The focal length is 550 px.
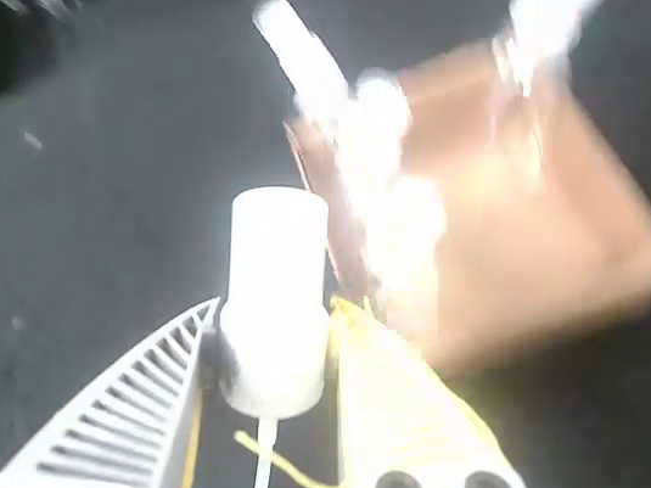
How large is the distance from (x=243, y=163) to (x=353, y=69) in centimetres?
11.4

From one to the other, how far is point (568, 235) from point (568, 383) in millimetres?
89

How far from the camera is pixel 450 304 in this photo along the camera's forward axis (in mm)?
335

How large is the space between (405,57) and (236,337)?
352 mm

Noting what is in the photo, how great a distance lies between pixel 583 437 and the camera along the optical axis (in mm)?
286

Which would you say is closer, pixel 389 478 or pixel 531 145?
pixel 389 478

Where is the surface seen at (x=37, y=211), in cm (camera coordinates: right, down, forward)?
(-25.0, -2.8, 46.9)

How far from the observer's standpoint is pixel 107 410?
91mm

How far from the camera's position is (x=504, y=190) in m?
0.36

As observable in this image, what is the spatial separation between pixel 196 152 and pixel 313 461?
0.835 ft

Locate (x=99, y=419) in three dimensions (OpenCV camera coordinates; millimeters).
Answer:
(-37, 28, 89)

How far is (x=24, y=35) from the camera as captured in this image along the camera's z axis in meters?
0.89

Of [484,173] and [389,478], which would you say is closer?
[389,478]

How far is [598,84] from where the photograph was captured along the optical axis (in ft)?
1.19

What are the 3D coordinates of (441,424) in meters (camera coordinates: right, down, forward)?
(0.019, 0.029, 0.091)

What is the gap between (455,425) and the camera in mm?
91

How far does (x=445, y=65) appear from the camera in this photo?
408 mm

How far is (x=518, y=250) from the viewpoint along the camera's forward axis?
340 mm

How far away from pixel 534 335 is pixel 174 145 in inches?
12.21

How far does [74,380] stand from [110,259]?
0.301 ft
